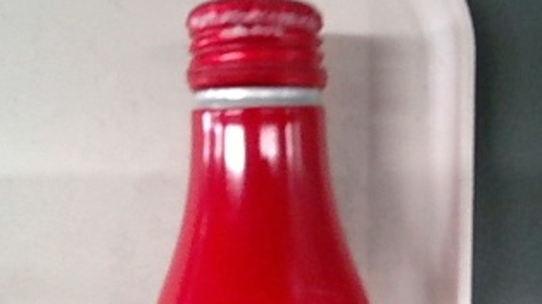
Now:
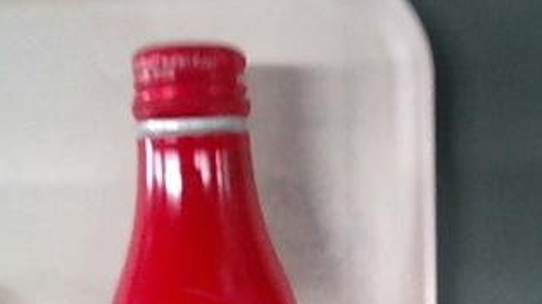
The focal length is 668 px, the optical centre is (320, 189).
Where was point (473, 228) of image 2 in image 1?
[514, 231]
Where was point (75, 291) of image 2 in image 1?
[51, 292]
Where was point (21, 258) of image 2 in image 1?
out of view
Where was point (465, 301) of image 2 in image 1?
out of view
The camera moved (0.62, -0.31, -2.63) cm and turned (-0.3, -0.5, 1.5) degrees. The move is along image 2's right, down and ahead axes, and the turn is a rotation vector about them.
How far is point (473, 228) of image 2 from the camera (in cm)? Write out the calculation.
Same point in image 1: (514, 231)
Lens distortion: small
With the camera's turn undone = (514, 231) rotated by (0.3, 0.5, -1.5) degrees = (521, 222)
Shift in x = 521 - 473 = 48 px
Pixels from centre = 521 - 320 = 201 px
Depth = (focal length * move right - pixels from centre * move ahead) / shift = (668 * 0.62 - 201 * (-2.63)) / 48 = (414.16 - (-528.63)) / 48 = 942.79 / 48 = 19.6 cm
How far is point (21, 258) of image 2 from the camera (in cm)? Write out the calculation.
Same point in image 1: out of view, so can't triangulate
Depth by eye ~ 20.2 cm
